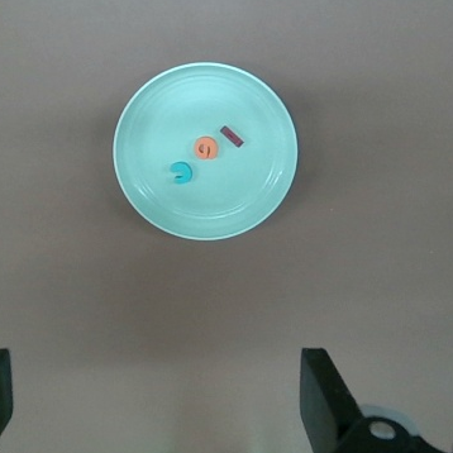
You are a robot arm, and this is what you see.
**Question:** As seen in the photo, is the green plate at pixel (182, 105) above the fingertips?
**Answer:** Yes.

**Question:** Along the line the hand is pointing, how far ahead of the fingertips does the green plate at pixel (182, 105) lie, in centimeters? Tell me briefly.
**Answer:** Still 37.8 cm.

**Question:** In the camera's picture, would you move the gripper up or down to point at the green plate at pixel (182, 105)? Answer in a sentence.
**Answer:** Head up to aim at the green plate at pixel (182, 105).

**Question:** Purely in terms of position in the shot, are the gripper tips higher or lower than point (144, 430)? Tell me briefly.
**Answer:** The gripper tips are higher in the shot.

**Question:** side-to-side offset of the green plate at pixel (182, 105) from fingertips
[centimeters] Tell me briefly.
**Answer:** Just about 0.3 cm to the right.

